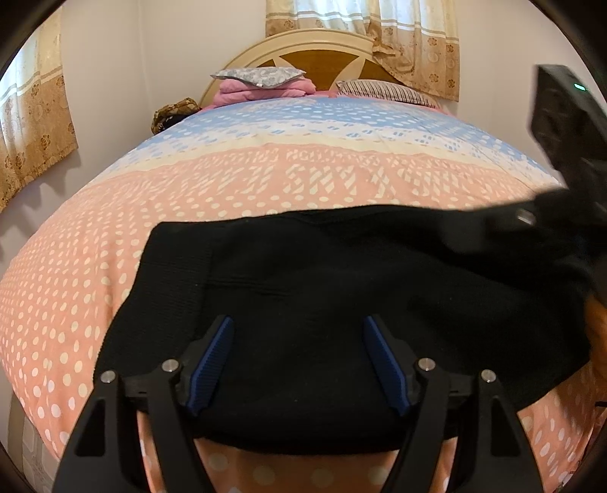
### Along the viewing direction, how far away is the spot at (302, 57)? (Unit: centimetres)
117.4

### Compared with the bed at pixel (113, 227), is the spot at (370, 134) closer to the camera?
no

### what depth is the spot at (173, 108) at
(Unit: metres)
1.171

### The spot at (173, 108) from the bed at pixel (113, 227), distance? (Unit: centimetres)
149.8

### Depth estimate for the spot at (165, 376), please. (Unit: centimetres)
6.1

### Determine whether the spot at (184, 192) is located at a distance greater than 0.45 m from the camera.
no

